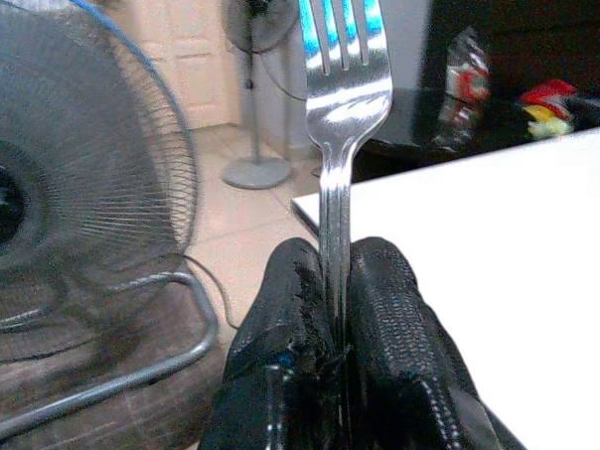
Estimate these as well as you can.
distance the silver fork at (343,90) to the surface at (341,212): 4 cm
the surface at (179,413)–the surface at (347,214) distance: 51 cm
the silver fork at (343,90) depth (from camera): 12 cm
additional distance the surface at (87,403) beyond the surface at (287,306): 41 cm
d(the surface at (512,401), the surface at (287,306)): 24 cm
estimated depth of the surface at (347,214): 10 cm
